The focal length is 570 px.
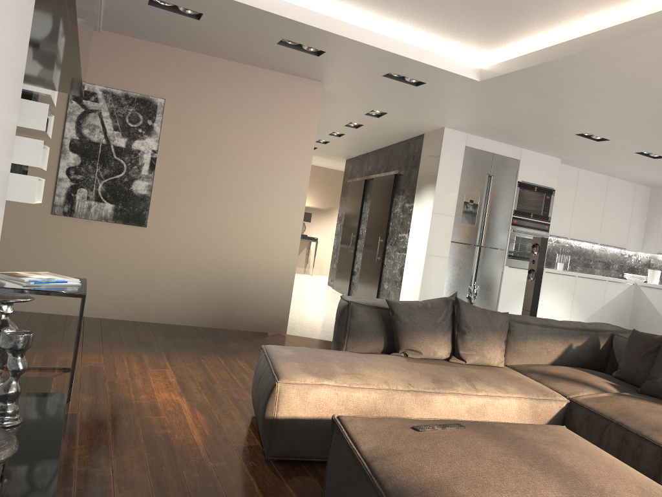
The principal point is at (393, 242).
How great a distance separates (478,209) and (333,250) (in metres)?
4.63

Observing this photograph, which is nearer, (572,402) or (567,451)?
(567,451)

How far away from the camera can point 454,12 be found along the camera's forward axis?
154 inches

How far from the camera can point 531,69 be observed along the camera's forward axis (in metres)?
4.28

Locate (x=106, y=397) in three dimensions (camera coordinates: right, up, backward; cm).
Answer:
(-156, -84, -309)

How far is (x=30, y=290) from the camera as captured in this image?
284 centimetres

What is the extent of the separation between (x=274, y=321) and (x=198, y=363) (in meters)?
1.52

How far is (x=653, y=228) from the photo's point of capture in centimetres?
883

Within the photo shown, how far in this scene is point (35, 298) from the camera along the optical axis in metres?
4.89

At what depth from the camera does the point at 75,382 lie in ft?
10.6

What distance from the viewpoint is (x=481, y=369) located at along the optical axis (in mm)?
3212

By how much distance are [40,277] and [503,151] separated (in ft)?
18.0

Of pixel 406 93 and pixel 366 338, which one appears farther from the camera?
pixel 406 93

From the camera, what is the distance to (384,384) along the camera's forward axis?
8.90 feet

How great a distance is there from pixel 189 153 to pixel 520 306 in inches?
180

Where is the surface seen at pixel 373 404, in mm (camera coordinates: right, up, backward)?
(-92, -751, -2652)

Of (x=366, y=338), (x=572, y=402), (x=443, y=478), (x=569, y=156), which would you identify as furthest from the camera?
(x=569, y=156)

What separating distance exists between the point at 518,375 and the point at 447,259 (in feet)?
12.1

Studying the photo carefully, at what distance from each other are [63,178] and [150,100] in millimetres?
1004

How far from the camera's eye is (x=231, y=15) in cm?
409

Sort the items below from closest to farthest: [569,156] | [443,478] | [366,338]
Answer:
[443,478] → [366,338] → [569,156]

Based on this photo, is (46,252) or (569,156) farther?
(569,156)

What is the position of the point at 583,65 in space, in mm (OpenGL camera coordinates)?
(1350, 1257, -4040)
